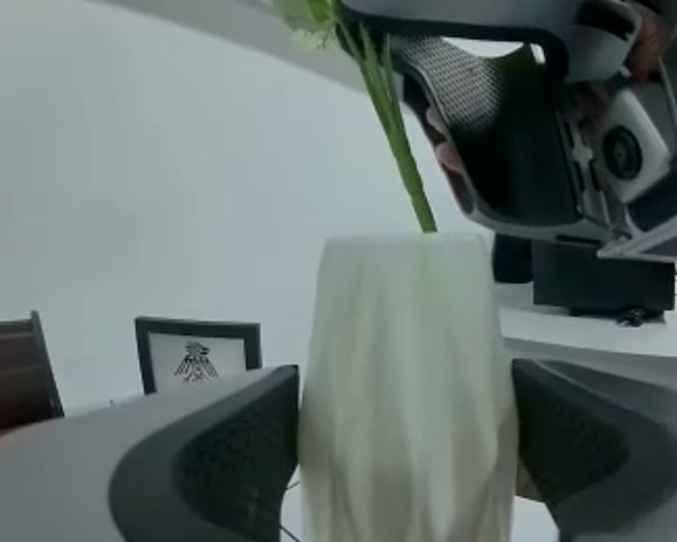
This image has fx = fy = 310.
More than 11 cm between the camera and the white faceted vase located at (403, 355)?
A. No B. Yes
A. No
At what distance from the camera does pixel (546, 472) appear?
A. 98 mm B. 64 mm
B. 64 mm
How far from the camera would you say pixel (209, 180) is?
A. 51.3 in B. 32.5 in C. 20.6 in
C. 20.6 in
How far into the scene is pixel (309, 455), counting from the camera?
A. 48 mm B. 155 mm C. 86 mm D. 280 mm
C. 86 mm
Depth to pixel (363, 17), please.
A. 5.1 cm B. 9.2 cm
B. 9.2 cm
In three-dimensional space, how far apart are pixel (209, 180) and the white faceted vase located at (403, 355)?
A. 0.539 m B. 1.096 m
A. 0.539 m
